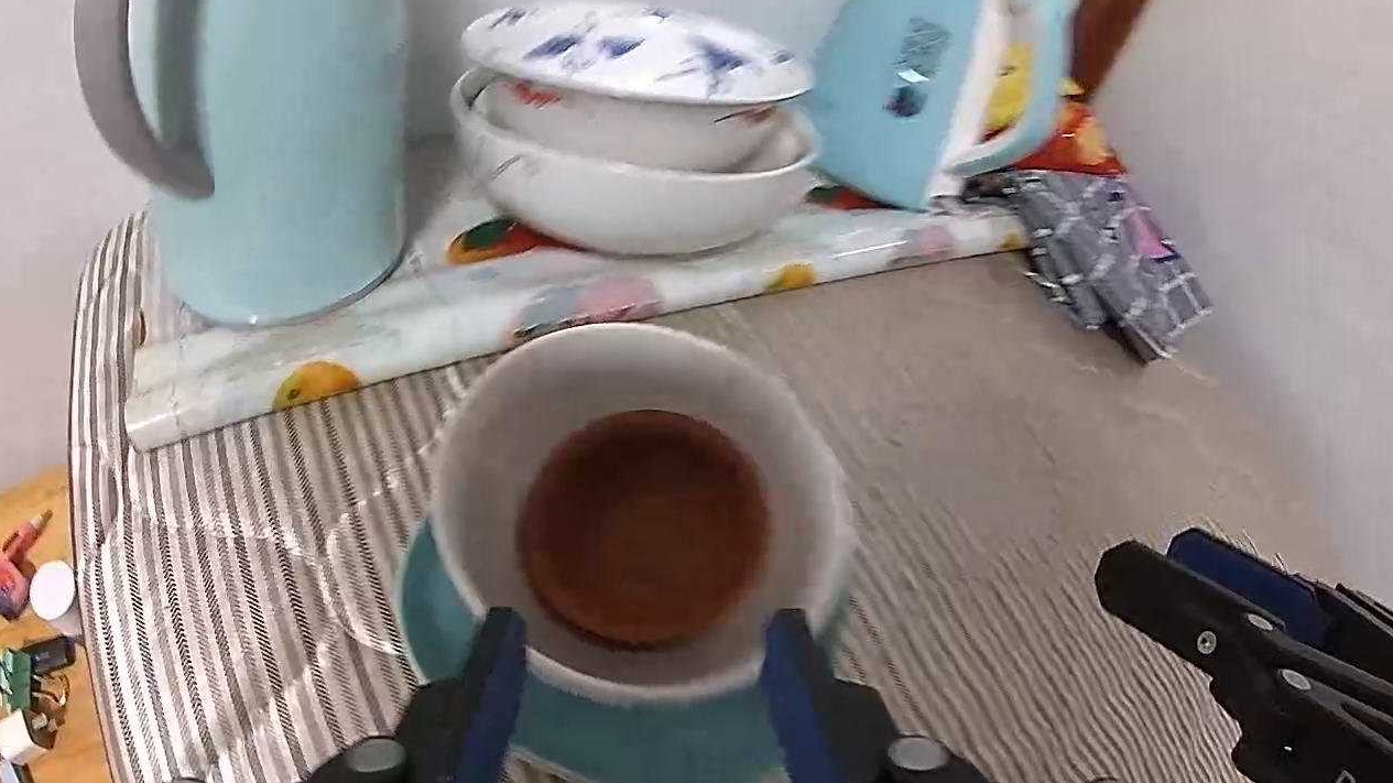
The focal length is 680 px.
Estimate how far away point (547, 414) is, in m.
0.213
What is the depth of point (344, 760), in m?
0.073
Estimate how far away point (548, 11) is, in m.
0.342
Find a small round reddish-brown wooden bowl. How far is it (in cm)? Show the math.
Location: (643, 543)
Edge pixels: (590, 640), (699, 420)
Apparent span = √((699 - 590)² + (640 - 420)²) = 246 px
Actual span ≈ 7.4 cm
Distance = focal length · actual span / apparent span = 680 · 7.4 / 246 = 20.5 cm
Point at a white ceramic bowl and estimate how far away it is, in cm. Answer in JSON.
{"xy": [478, 449], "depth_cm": 19.3}
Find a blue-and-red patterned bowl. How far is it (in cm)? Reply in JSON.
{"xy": [633, 123], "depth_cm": 26.6}
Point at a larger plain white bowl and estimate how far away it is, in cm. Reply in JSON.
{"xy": [632, 196], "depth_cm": 27.6}
